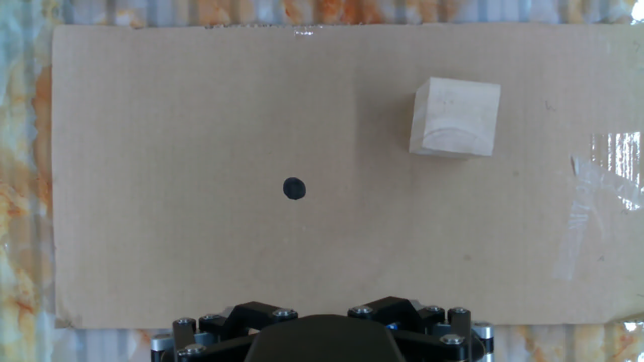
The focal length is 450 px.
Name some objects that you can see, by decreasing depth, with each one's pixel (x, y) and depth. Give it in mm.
- black round disc: [294, 188], 440 mm
- wooden block: [452, 118], 379 mm

